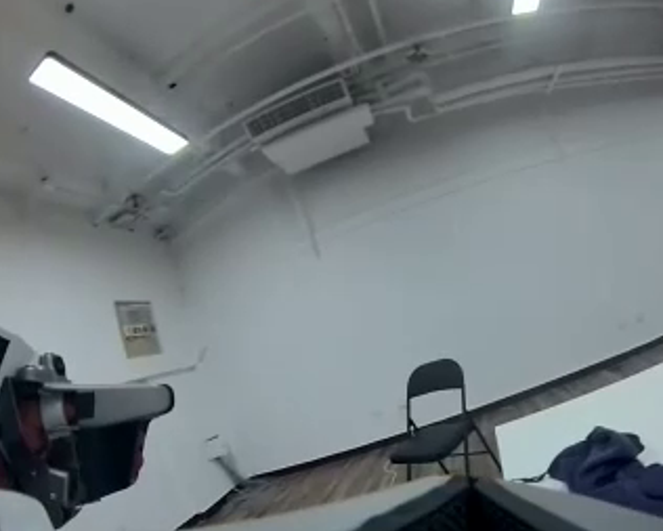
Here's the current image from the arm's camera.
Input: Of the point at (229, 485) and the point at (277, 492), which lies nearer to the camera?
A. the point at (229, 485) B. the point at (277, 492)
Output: B
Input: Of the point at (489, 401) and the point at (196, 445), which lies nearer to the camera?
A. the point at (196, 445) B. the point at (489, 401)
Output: B
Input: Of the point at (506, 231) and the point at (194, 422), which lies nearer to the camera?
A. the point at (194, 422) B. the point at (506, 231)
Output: B
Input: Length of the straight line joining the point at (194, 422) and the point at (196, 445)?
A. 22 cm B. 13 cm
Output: A
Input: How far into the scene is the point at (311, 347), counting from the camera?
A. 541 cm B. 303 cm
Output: B
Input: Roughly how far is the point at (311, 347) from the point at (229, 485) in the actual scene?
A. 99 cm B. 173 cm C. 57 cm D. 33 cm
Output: B
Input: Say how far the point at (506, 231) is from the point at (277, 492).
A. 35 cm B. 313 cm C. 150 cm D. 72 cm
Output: B
